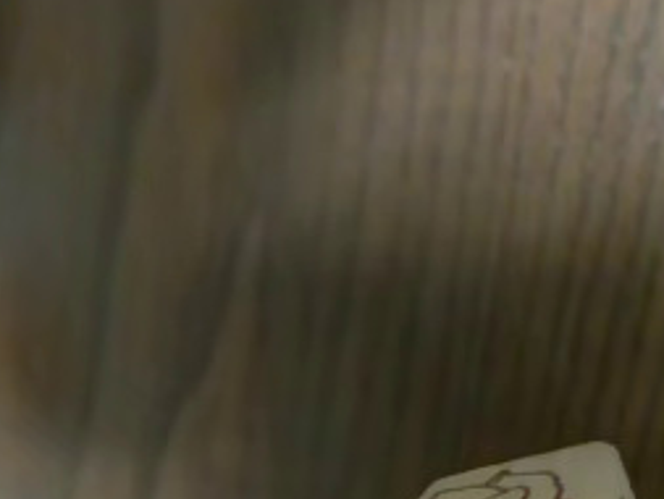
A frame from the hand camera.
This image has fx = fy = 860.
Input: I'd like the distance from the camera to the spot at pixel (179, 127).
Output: About 133 mm.
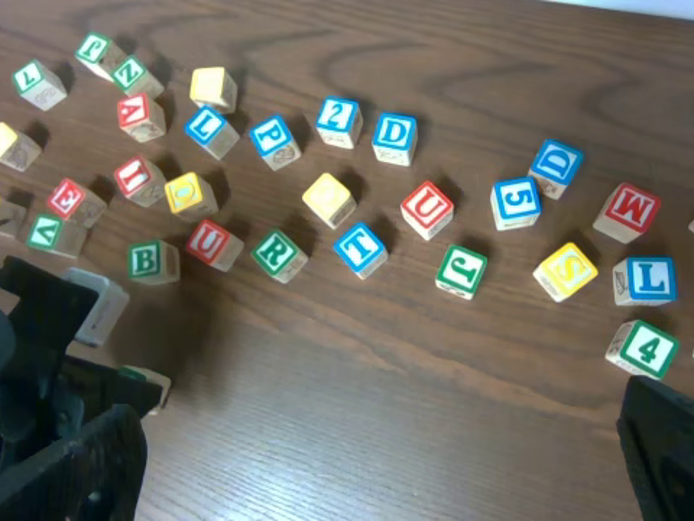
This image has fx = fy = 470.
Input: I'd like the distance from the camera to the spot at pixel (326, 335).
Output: About 384 mm.
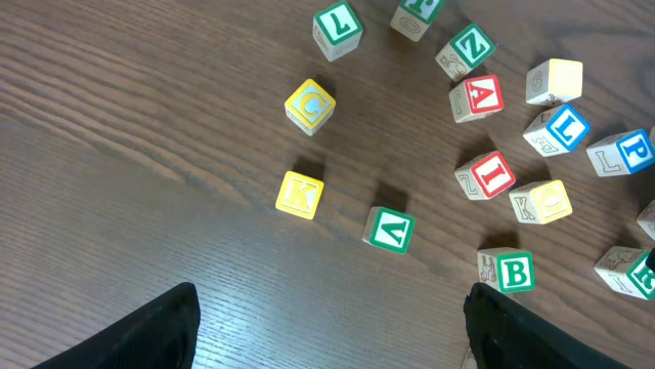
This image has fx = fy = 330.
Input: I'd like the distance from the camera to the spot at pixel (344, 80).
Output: About 291 mm.
